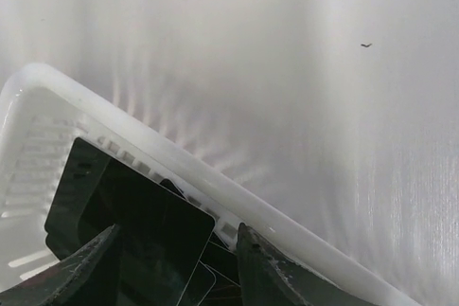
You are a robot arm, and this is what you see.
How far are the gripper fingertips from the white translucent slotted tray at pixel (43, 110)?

approx 3.3 inches

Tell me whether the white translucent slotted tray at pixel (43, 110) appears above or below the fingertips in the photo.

above

